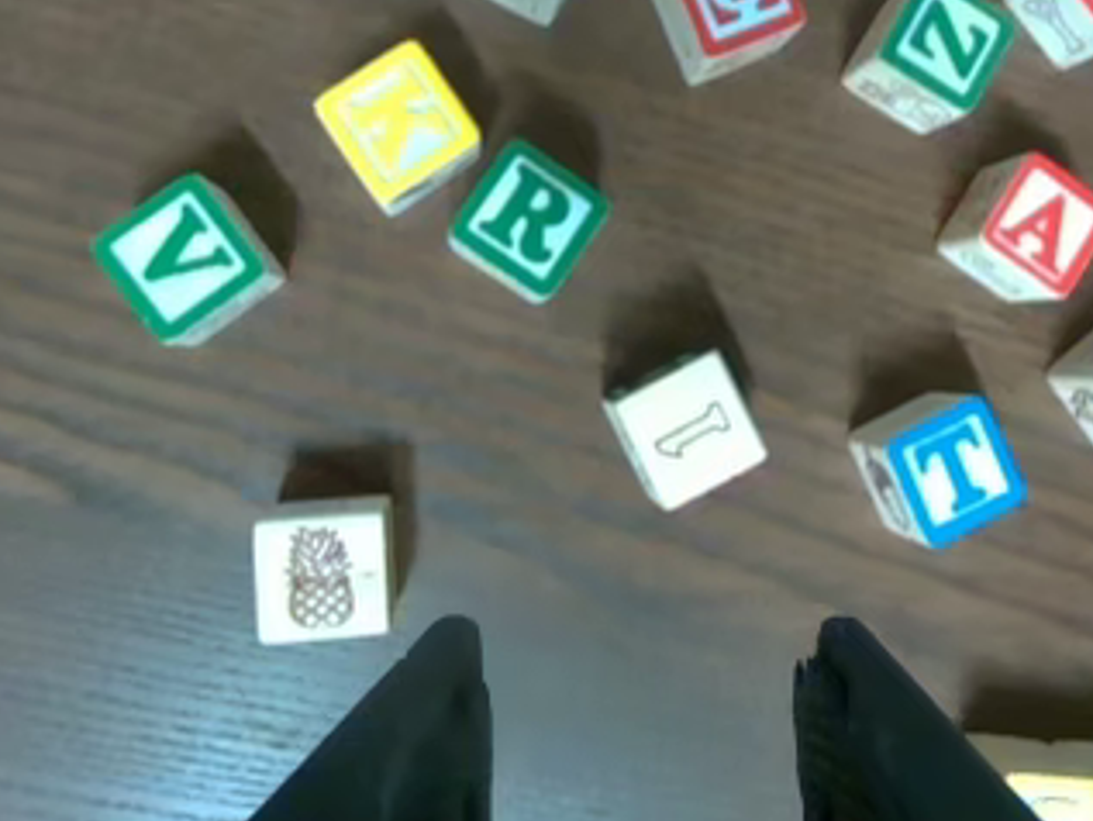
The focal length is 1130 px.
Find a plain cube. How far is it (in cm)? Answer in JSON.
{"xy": [684, 426], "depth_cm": 27.9}
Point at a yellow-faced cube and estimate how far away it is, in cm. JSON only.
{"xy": [394, 115], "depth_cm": 27.2}
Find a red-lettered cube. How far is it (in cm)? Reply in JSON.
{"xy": [1029, 222], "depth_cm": 29.6}
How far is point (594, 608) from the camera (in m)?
0.304
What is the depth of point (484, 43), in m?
0.307
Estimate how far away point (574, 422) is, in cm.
30.5
